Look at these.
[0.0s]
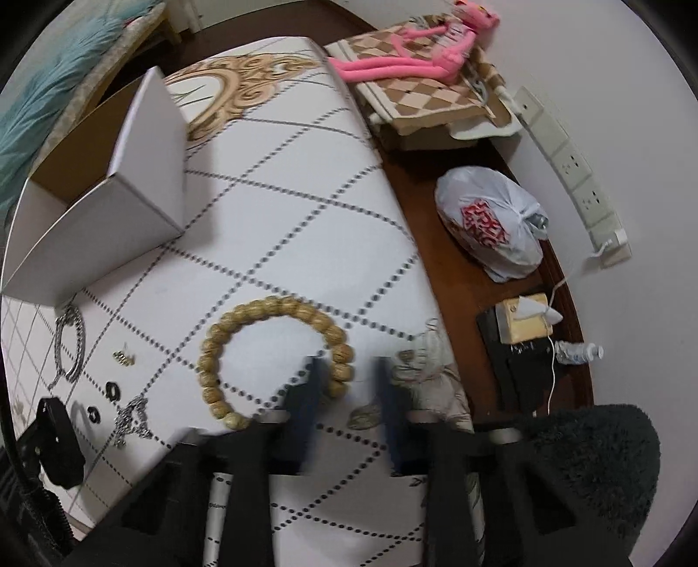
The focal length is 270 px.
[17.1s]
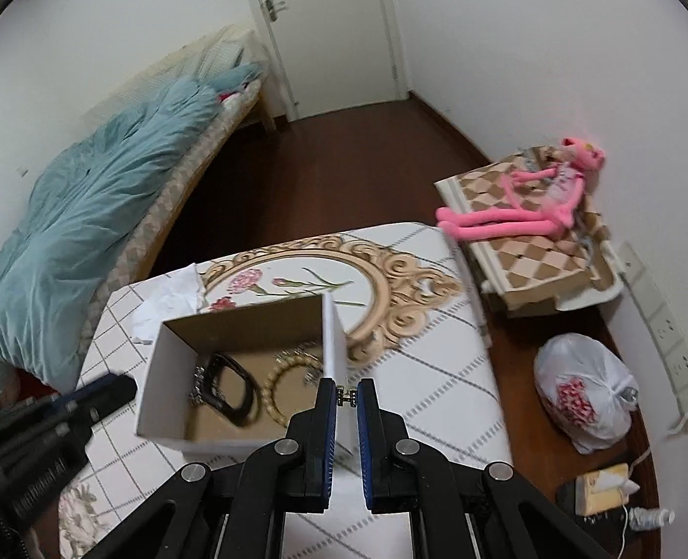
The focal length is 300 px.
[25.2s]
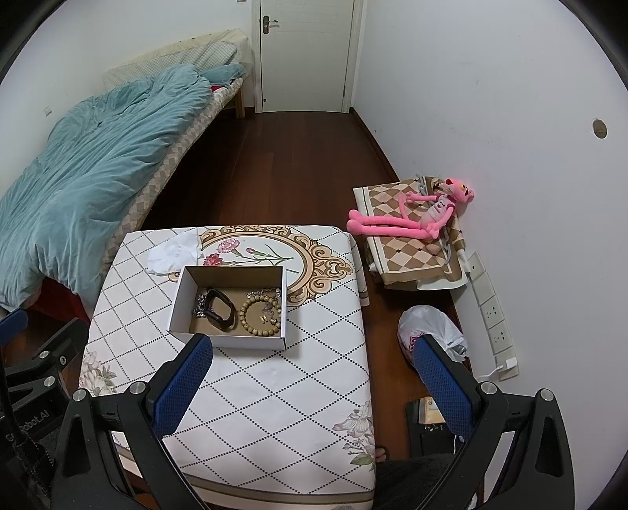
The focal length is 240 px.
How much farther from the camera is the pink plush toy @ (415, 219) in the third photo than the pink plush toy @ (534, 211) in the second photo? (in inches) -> 8.6 inches
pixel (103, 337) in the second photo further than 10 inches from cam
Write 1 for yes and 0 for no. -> 1
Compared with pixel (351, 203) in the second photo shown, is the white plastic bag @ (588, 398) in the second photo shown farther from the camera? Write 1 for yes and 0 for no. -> 0
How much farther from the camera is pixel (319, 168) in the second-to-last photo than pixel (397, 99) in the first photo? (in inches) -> 39.5 inches
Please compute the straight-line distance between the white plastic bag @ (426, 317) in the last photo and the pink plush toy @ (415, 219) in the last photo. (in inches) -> 15.1 inches
